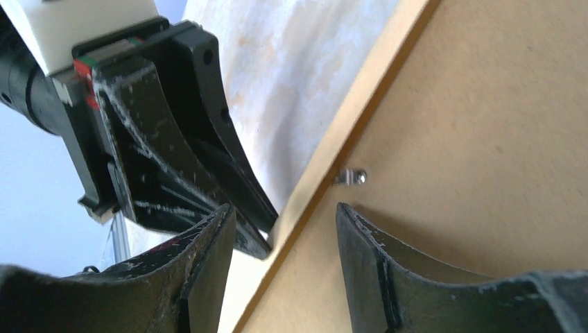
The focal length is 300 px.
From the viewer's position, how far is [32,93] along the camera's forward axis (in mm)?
142

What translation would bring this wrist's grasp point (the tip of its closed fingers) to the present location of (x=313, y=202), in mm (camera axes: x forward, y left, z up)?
(14, -15, 2)

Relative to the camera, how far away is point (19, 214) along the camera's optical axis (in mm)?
547

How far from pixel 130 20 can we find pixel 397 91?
12.2cm

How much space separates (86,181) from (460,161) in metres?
0.17

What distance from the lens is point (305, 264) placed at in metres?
0.17

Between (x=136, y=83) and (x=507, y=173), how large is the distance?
138 millimetres

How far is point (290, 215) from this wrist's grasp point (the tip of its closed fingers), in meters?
0.02

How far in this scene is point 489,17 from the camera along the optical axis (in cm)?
11.4

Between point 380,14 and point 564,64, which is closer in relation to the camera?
point 564,64

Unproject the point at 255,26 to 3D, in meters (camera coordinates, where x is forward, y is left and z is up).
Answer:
(0.276, 0.036, 0.131)

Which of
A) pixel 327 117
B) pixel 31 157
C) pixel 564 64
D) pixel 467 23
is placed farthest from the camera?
pixel 31 157

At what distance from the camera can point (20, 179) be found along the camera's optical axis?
519 mm

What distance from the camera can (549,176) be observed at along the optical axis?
0.09 m

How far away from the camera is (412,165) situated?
0.424 feet

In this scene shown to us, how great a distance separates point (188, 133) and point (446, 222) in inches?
5.24

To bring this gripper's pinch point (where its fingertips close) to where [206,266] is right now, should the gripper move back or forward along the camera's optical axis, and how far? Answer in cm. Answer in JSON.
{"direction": "back", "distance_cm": 5.2}

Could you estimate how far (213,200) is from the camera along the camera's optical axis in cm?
15.3

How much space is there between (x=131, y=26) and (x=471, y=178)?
6.04 inches

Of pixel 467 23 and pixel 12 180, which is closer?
pixel 467 23

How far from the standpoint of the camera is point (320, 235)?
163mm

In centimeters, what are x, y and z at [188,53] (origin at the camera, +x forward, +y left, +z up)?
(13.3, 4.7, 5.2)

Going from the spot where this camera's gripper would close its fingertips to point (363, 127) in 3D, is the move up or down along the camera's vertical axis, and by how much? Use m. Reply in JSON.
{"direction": "up", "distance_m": 0.041}

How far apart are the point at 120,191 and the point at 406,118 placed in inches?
5.75

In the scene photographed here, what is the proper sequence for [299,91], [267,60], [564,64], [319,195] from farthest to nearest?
[267,60], [299,91], [319,195], [564,64]

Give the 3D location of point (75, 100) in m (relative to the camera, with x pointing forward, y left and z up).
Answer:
(0.112, 0.083, 0.026)
